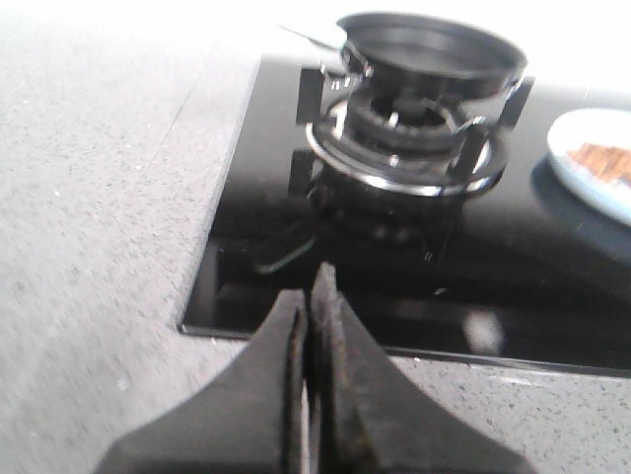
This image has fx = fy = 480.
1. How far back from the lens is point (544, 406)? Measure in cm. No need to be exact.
24 centimeters.
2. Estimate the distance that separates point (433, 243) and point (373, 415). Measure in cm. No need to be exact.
28 centimeters.
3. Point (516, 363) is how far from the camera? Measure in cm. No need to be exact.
26 centimeters.
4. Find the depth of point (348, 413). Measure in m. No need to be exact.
0.07 meters.
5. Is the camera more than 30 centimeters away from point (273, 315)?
No.
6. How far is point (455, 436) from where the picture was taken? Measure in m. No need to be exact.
0.06 meters.
